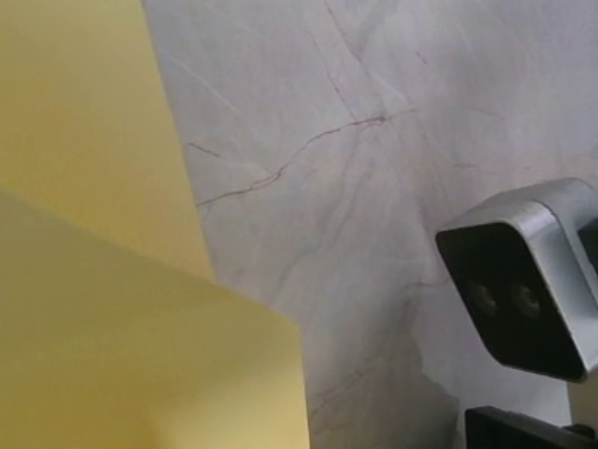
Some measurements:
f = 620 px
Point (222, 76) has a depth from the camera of 0.119m.
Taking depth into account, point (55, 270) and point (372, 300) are 0.079m apart.
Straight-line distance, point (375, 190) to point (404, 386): 0.055m.
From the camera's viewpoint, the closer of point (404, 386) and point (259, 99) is point (259, 99).
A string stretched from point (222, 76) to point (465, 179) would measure 0.089m.
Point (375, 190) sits 0.151m from the camera.
